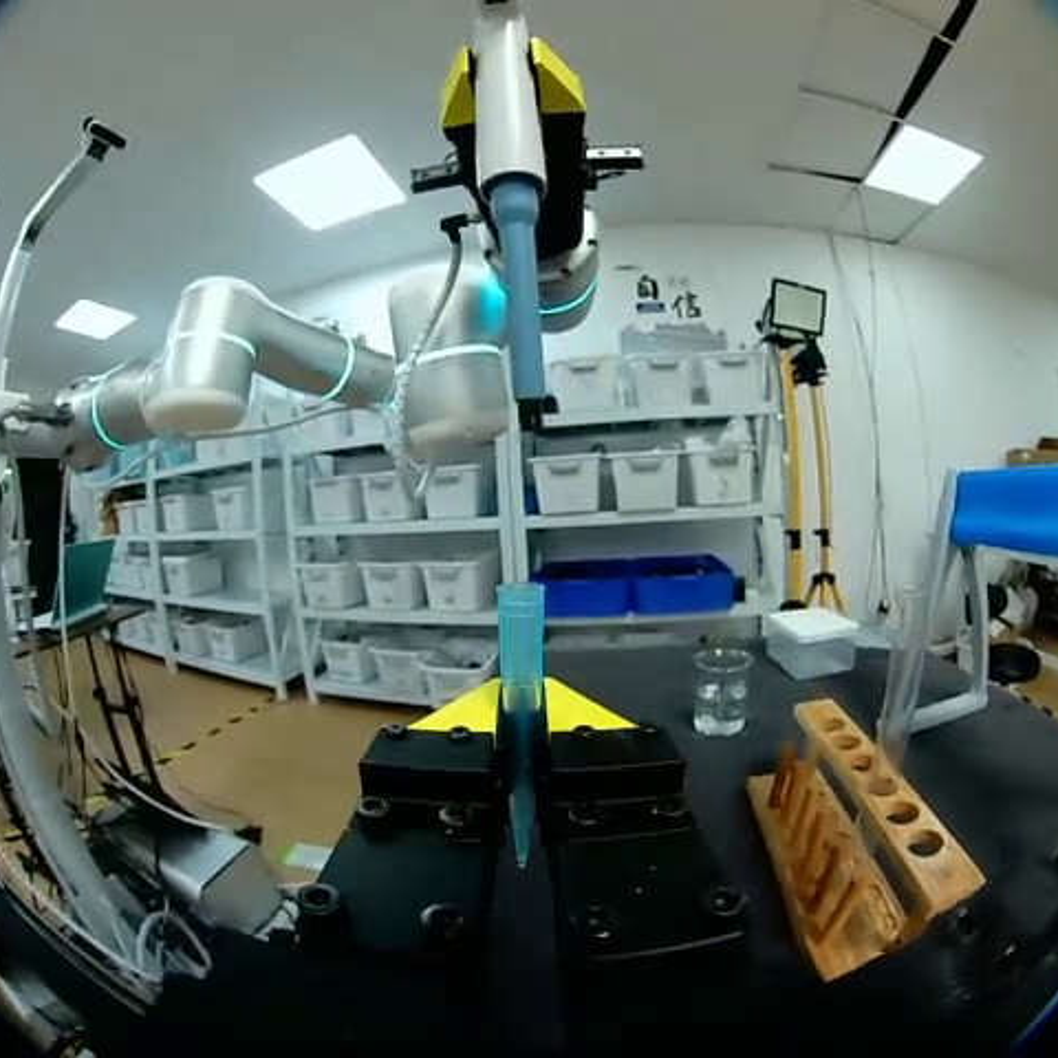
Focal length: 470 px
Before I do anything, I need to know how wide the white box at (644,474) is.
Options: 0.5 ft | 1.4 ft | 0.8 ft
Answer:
0.8 ft
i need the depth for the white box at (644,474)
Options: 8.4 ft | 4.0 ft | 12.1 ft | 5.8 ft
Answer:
5.8 ft
